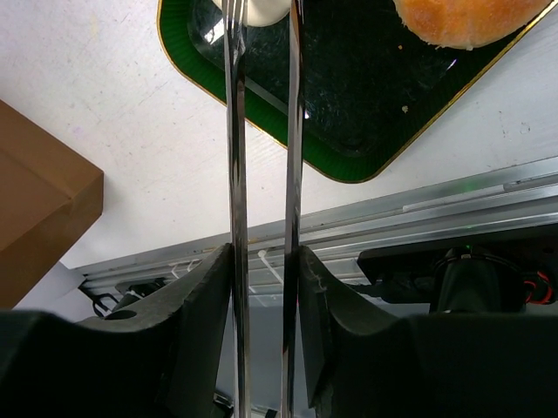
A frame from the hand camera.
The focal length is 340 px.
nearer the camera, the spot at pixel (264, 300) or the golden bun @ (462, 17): golden bun @ (462, 17)
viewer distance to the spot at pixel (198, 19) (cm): 24
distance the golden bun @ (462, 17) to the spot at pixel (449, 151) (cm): 10
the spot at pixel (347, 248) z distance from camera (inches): 13
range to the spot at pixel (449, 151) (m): 0.22
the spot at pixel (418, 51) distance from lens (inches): 8
